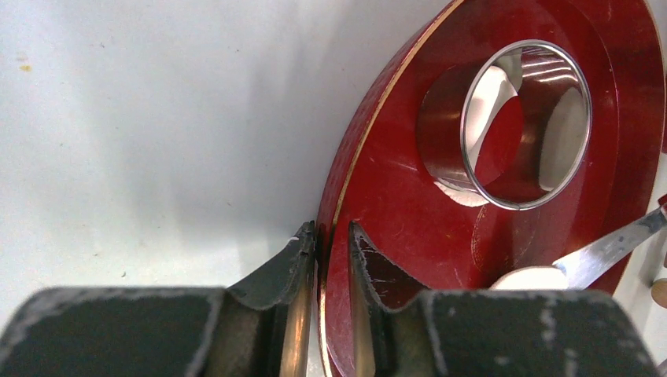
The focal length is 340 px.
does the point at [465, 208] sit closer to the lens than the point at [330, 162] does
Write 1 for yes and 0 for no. 0
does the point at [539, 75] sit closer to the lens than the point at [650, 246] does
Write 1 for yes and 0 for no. 1
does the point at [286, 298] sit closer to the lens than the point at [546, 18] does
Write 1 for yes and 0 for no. 1
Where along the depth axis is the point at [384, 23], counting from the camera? 14.6 centimeters.
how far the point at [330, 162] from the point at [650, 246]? 43.5 centimeters.
